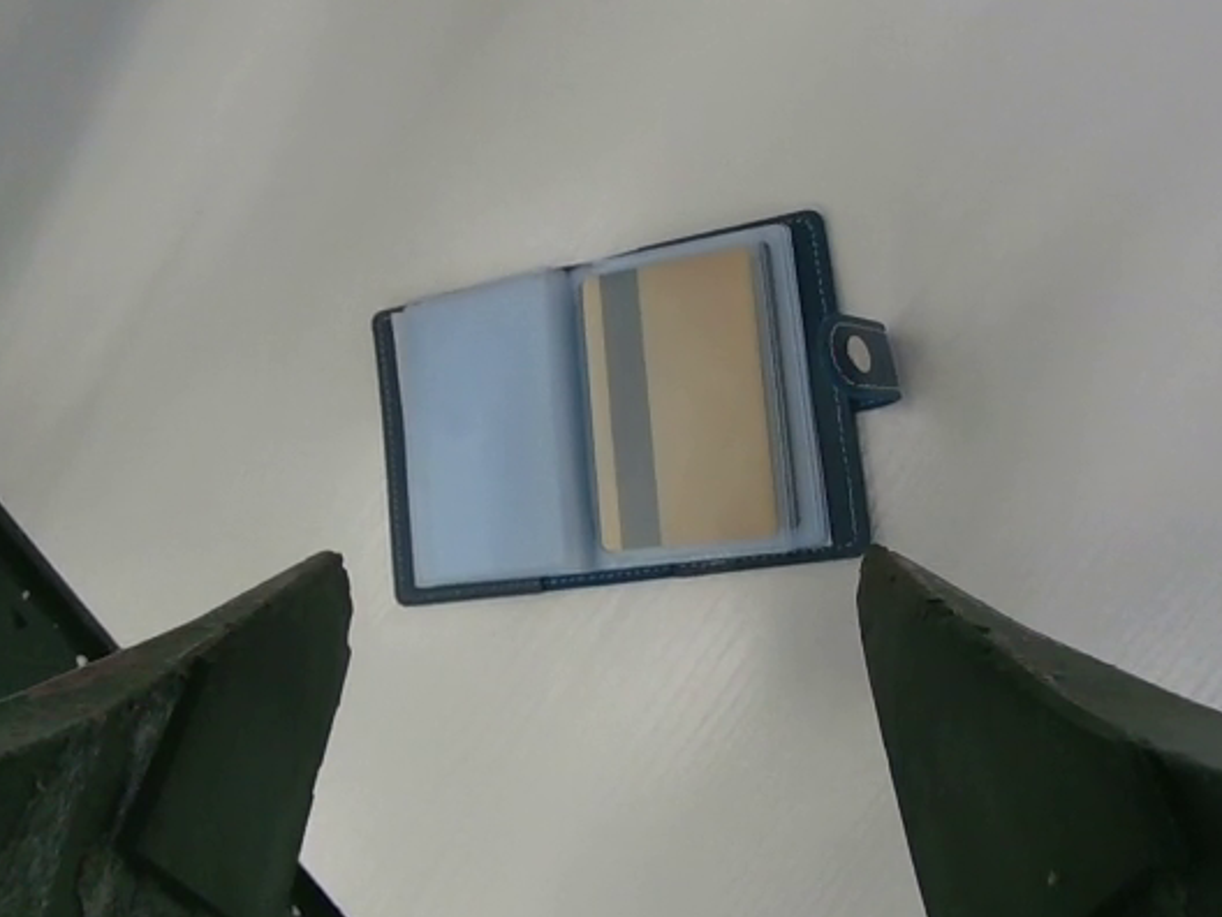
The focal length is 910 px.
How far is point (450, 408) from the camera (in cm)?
30.2
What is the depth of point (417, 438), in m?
0.31
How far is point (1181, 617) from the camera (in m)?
0.23
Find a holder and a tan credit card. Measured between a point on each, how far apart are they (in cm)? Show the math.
Holder: at (480, 431), depth ~ 29.7 cm
Tan credit card: at (688, 401), depth ~ 27.0 cm
Offset in the image plane ~ 6.7 cm
Depth offset = 29.7 - 27.0 = 2.7 cm
Total distance = sqrt(offset in the image plane**2 + depth offset**2) = sqrt(6.7**2 + 2.7**2) = 7.2 cm
